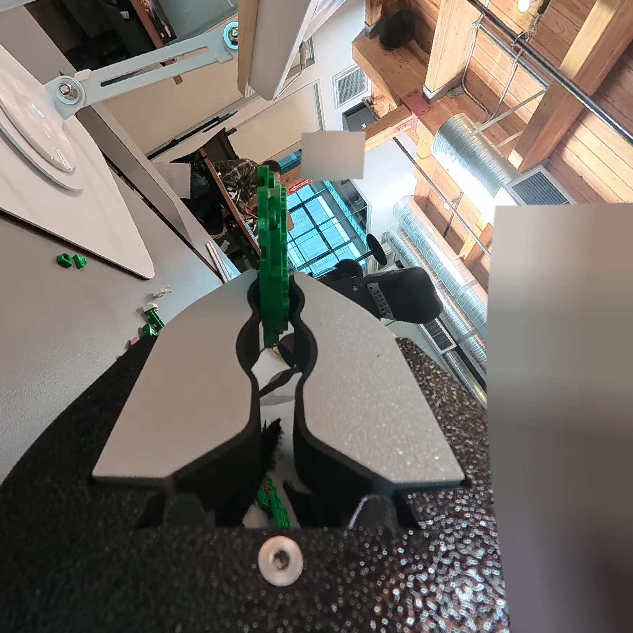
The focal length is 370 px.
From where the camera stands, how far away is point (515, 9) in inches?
120.76

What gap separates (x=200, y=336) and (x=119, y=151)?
1.388 feet

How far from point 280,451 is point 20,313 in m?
0.291

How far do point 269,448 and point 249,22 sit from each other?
1.069 ft

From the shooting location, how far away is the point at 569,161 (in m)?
3.447

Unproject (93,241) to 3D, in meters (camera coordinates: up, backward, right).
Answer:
(0.048, -0.219, -0.142)

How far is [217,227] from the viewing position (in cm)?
300.3

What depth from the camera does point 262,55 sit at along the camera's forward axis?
0.757ft

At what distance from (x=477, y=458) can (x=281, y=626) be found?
0.044 metres

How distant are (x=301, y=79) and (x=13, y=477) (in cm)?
532.7

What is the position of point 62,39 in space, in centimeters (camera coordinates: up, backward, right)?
(119.6, -144.3, -110.3)

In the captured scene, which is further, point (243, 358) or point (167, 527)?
point (243, 358)

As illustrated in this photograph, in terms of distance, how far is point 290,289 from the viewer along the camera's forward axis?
0.119m

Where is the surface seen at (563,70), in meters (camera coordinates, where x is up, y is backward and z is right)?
(1.623, -2.598, 1.588)

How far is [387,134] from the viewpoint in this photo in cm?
416.5

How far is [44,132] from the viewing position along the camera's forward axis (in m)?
0.206

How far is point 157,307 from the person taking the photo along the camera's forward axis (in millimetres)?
260

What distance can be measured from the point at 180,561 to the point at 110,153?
0.432m

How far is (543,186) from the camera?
293.0 cm
